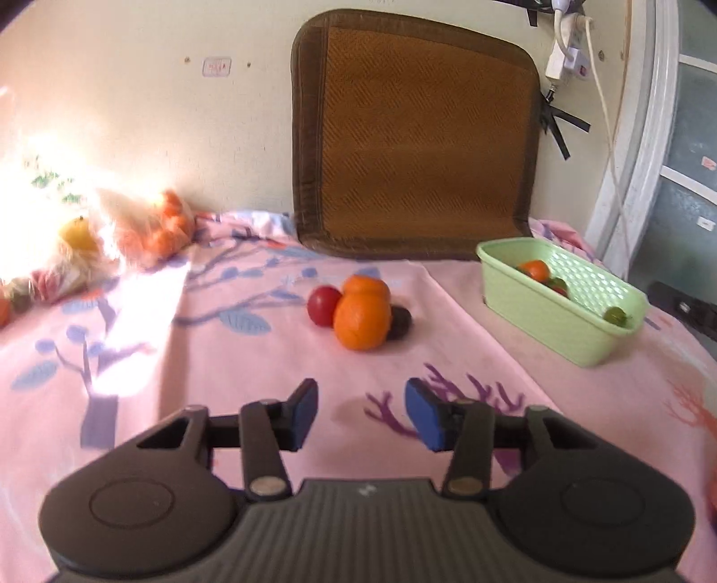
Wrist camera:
Prompt: Nearer to camera: the spot at pixel column 526, row 382, or the spot at pixel column 483, row 337?
Response: The spot at pixel column 526, row 382.

Prompt: What is the distance between the spot at pixel column 483, row 337 and the spot at pixel column 212, row 59, measured point to point?
Response: Roughly 41.3 cm.

Prompt: please estimate depth for the spot at pixel column 212, row 59
Response: Roughly 27.6 cm.

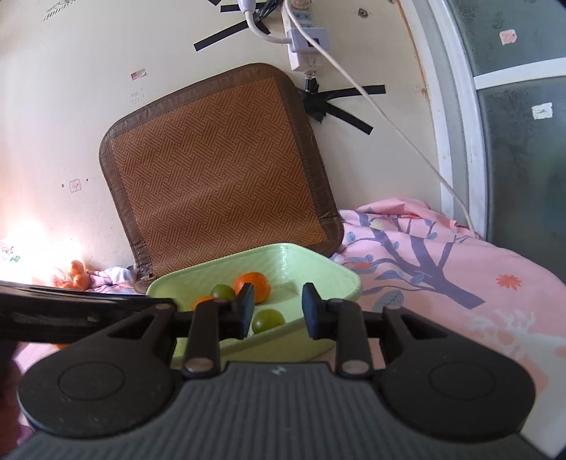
Prompt: Nearer to camera: the spot at pixel column 360, row 6, or the spot at pixel column 359, row 292?
Response: The spot at pixel column 359, row 292.

Prompt: What is the distance between the spot at pixel column 392, row 67 and the spot at pixel column 177, row 23, measured point to point?
Response: Roughly 42.5 cm.

Prompt: please estimate depth for the spot at pixel column 392, row 67
Response: Roughly 41.0 cm.

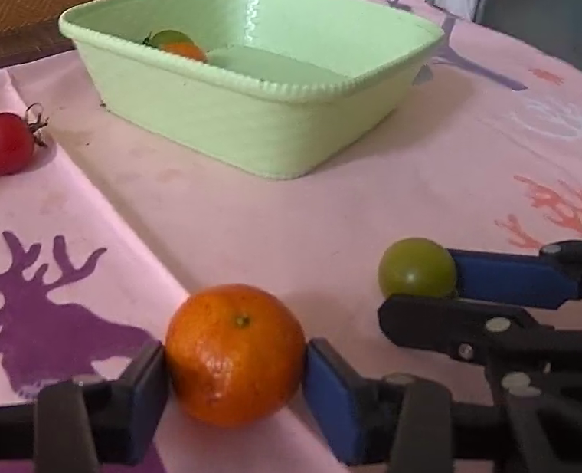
Prompt: Nearer to camera: the spot at pixel column 328, row 336, or the spot at pixel column 69, row 157?
Response: The spot at pixel column 328, row 336.

Prompt: What is the distance between the spot at pixel column 328, row 336 and the spot at pixel column 63, row 461, measured point to point?
Response: Roughly 12.6 cm.

Prompt: please estimate depth for the spot at pixel column 63, row 461
Response: Roughly 7.2 cm.

